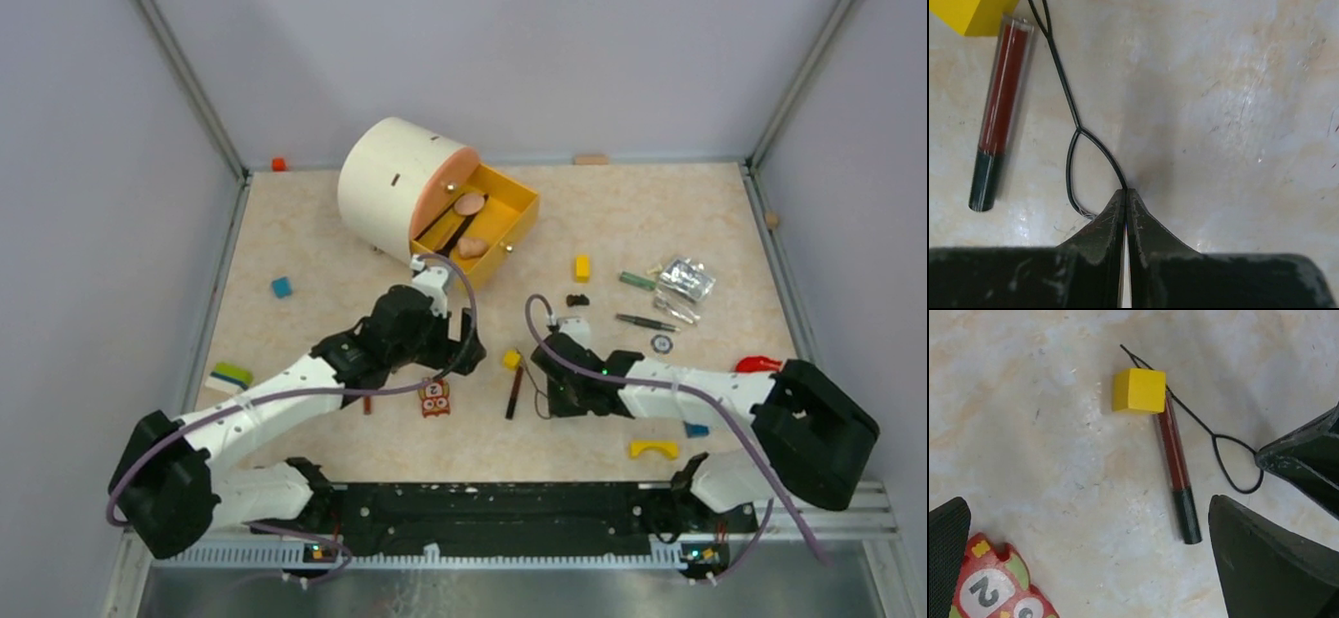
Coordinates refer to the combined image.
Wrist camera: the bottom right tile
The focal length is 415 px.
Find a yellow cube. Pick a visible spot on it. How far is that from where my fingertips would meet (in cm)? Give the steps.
Where the fingertips would meet: at (1088, 506), depth ≈ 14.9 cm
Yellow cube: at (1139, 389), depth ≈ 25.1 cm
Ahead = object depth − fingertip depth = 25.1 − 14.9 = 10.2 cm
Right of the fingertips ≈ 3.1 cm
Down from the fingertips ≈ -5.7 cm
Distance = √(ahead² + right² + down²) = √(10.2² + 3.1² + (-5.7)²) = 12.1 cm
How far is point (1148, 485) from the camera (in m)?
0.282
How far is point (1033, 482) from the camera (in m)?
0.257
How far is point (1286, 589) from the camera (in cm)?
9.0
